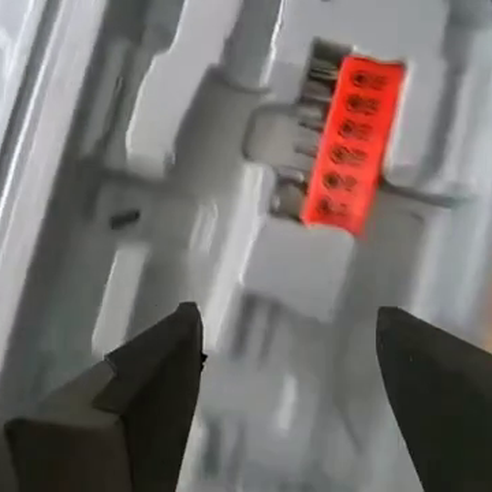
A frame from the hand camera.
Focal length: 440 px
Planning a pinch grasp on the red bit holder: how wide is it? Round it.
The true width of the red bit holder is 0.02m.
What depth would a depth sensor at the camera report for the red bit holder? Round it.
Looking through the camera, the red bit holder is about 0.13m away.
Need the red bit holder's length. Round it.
The true length of the red bit holder, not its pixel size, is 0.05m.
